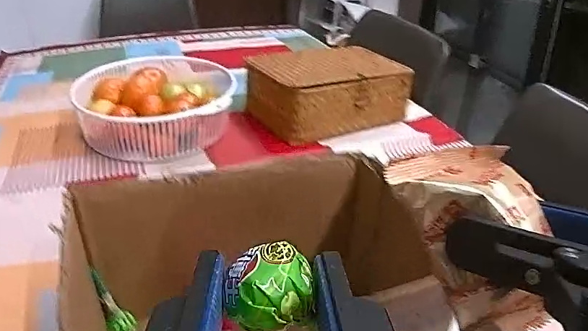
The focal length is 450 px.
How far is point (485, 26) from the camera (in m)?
1.66
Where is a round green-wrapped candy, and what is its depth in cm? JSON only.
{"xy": [272, 287], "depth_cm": 10.9}
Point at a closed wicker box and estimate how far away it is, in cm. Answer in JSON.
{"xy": [329, 91], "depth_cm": 64.5}
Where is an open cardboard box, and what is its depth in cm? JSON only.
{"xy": [159, 225], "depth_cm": 31.9}
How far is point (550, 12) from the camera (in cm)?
129.2
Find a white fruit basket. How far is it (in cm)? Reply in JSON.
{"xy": [155, 109], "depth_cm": 58.8}
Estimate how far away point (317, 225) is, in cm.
36.9
